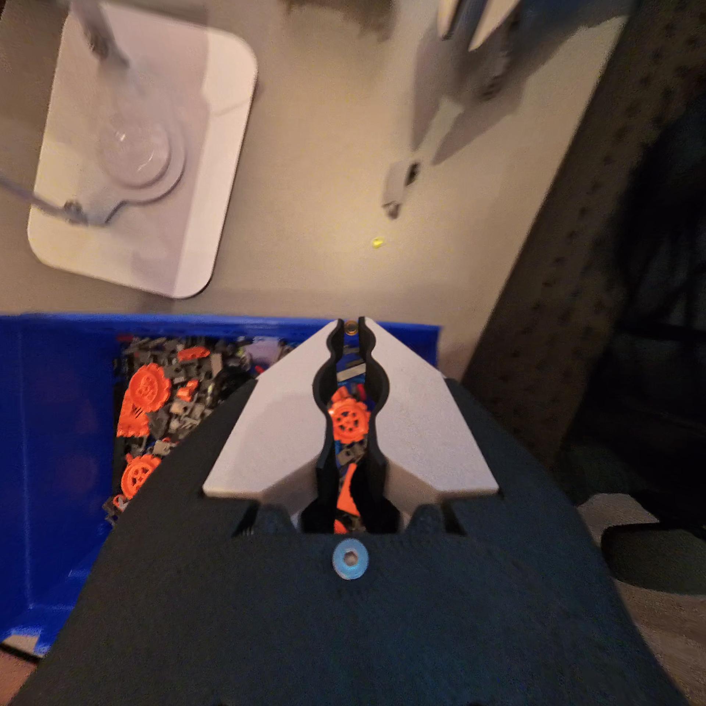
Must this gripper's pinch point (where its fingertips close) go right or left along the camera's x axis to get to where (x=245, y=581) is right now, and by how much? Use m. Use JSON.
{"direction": "left", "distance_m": 0.017}

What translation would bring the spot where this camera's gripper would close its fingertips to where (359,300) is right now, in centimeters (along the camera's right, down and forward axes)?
(0.5, -3.3, 12.0)

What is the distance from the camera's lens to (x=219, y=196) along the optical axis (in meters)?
0.263

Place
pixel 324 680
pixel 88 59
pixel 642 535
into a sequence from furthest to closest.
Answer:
1. pixel 642 535
2. pixel 88 59
3. pixel 324 680

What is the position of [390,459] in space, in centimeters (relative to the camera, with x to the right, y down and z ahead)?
(0.9, 2.5, 7.0)

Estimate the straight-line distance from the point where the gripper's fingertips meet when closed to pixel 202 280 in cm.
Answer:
18.6

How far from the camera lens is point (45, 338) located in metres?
0.212

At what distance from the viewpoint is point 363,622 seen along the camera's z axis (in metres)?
0.043

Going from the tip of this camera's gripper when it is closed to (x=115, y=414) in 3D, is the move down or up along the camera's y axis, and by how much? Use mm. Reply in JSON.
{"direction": "down", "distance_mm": 72}

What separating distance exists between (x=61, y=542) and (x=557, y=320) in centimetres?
43.6

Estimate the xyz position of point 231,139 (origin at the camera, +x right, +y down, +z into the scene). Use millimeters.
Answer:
(-107, -187, 259)

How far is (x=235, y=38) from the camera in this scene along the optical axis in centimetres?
25.3

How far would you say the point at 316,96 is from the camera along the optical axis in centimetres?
25.9

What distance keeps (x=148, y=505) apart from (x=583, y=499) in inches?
21.51

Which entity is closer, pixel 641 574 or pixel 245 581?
pixel 245 581

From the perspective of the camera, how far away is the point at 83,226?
0.265 m

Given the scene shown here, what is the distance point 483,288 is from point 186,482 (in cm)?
27.1

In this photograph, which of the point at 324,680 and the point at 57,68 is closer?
the point at 324,680

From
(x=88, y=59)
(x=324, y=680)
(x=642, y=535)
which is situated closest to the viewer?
(x=324, y=680)

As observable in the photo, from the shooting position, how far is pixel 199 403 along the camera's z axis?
254 millimetres

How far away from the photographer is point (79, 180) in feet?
0.848

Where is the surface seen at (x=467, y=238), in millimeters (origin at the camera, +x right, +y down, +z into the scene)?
(103, -103, 267)

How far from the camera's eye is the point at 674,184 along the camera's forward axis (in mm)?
220

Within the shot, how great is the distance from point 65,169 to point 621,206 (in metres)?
0.476

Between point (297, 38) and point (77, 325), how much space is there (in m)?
0.294

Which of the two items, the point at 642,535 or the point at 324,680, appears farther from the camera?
the point at 642,535

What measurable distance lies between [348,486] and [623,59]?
0.423 m
